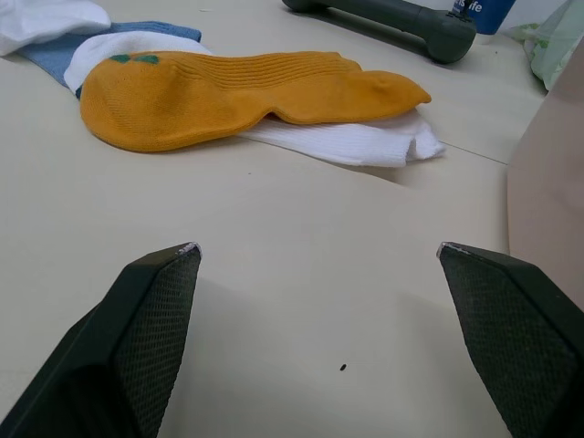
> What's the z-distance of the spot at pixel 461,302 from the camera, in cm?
roughly 9.2 cm
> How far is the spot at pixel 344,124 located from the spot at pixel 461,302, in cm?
roughly 14.2 cm
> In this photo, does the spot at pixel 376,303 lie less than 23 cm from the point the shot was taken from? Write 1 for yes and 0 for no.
1
